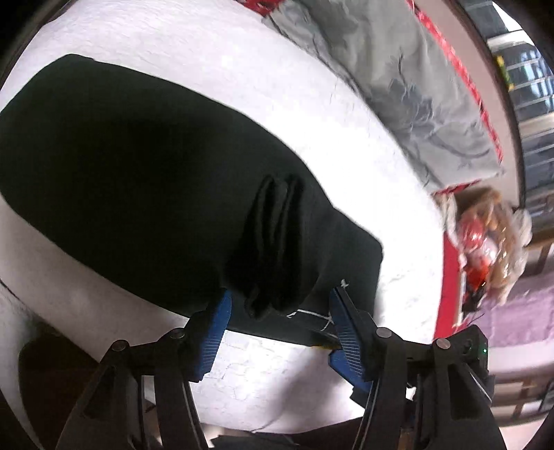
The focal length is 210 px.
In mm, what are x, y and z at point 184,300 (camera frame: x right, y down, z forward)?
(-65, 46, 133)

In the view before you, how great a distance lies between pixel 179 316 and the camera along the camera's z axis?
13.1cm

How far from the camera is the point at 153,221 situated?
12.6 cm

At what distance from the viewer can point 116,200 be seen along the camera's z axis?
0.374ft

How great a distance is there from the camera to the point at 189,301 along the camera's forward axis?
5.30 inches

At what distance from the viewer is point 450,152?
1.296 feet

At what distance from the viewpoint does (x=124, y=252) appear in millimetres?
115

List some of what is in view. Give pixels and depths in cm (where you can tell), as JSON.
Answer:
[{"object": "white bedspread", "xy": [263, 90]}, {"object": "black pants", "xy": [132, 180], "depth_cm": 12.1}, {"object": "grey floral pillow", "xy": [409, 83]}]

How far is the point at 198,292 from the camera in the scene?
0.139m

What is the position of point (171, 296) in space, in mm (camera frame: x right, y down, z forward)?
(-73, 42, 128)

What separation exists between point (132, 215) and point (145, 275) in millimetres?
41

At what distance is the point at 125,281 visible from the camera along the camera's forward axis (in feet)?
0.372
